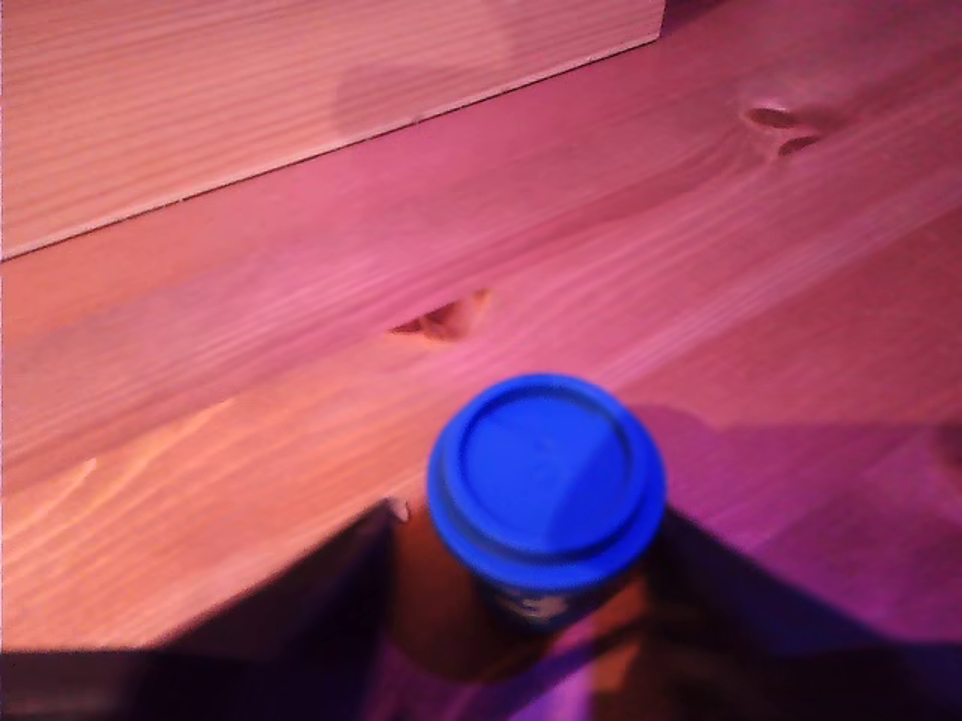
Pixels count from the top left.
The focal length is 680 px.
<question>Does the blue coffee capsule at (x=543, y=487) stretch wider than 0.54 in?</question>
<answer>yes</answer>
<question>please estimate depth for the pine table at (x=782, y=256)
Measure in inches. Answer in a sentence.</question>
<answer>I'd estimate 7.3 in.</answer>
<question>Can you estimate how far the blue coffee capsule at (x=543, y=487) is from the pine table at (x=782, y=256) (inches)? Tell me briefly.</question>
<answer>Around 4.9 in, point to point.</answer>
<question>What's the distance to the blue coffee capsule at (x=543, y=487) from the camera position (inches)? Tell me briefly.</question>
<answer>Approximately 3.8 in.</answer>
